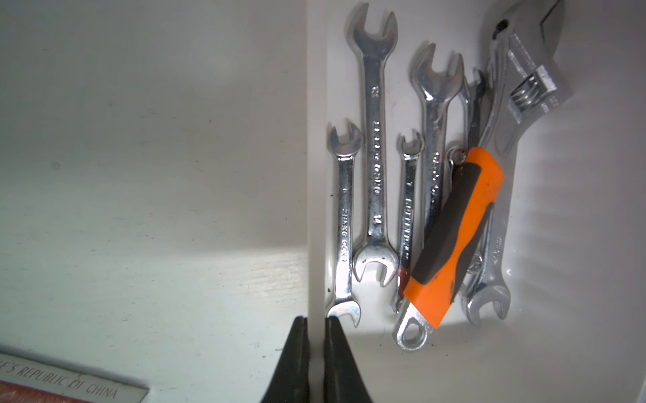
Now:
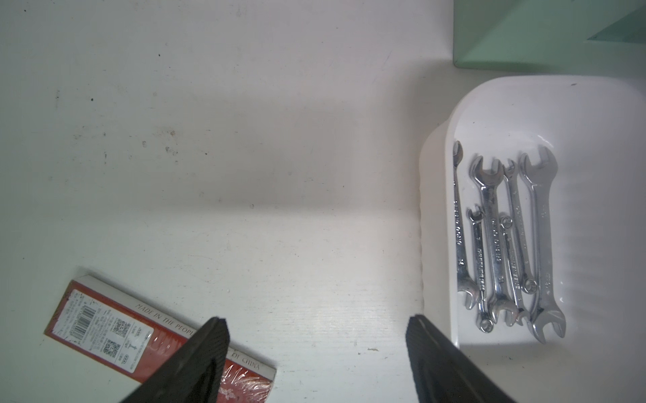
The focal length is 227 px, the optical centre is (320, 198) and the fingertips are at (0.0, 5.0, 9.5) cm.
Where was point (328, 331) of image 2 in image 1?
[217, 334]
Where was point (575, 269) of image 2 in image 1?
[535, 231]
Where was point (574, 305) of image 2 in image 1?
[524, 279]
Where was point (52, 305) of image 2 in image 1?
out of view
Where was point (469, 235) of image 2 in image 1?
[396, 177]
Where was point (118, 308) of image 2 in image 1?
out of view
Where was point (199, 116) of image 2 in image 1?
out of view
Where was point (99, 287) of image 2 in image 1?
out of view
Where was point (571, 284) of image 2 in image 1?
[525, 252]
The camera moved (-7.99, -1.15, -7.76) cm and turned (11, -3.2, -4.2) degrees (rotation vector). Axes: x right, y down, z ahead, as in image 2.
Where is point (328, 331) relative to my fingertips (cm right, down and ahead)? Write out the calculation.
Same point in image 1: (217, 334)
Lens distortion: small
Corrected for the turn = (217, 334) rotated by (-11, 3.2, 4.2) degrees = (206, 388)
Shift in x = 206 - 328 = -122 px
Pixels from centre = 206 - 320 = -114 px
Depth = (focal length × move right - pixels from centre × move ahead) / shift = (227 × (-7.99) - (-114) × (-7.76)) / (-122) = (-1813.73 - 884.64) / (-122) = -2698.37 / (-122) = 22.1 cm
Right of the camera ≈ 0.9 cm
Down from the camera ≈ 12.2 cm
Offset = (right, down, depth) - fingertips = (0.9, 12.2, 22.1) - (0.0, 5.0, 9.5) = (0.9, 7.2, 12.6) cm
If I closed now, would that point be between the fingertips? no
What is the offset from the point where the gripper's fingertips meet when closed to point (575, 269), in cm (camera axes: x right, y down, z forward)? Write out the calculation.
Same point in image 1: (535, 231)
Lens distortion: small, but non-square pixels can throw off triangulation
Depth ≈ 20.7 cm
Right of the camera ≈ 23.4 cm
Down from the camera ≈ 6.1 cm
Offset = (right, down, depth) - fingertips = (23.4, 6.1, 20.7) - (0.0, 5.0, 9.5) = (23.4, 1.1, 11.2) cm
If I closed now, would that point be between the fingertips? no
